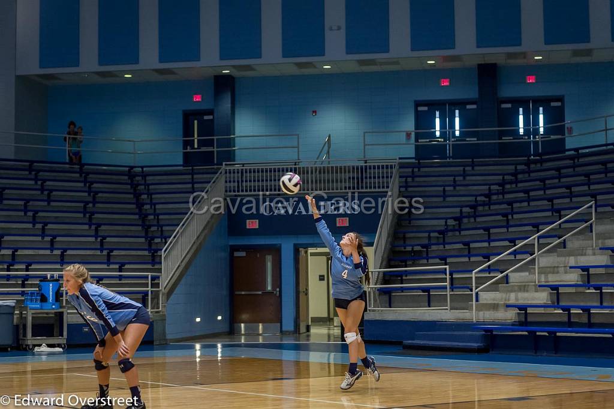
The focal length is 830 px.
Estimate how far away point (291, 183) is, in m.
10.328
